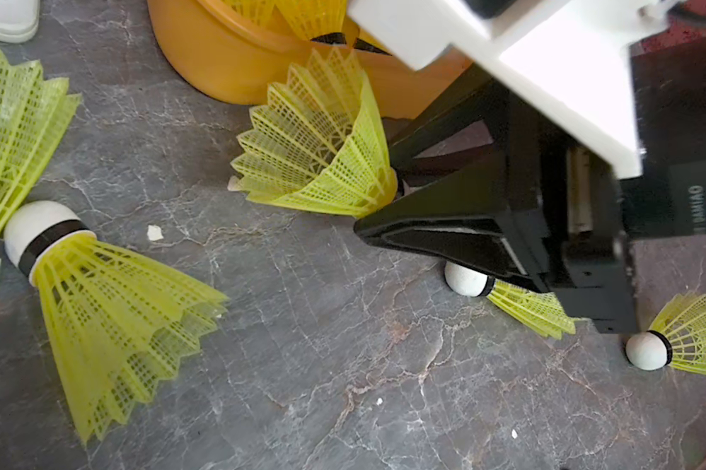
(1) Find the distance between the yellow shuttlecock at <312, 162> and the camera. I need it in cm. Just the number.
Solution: 19.3
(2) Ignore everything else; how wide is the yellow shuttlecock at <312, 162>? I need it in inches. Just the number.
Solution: 2.4
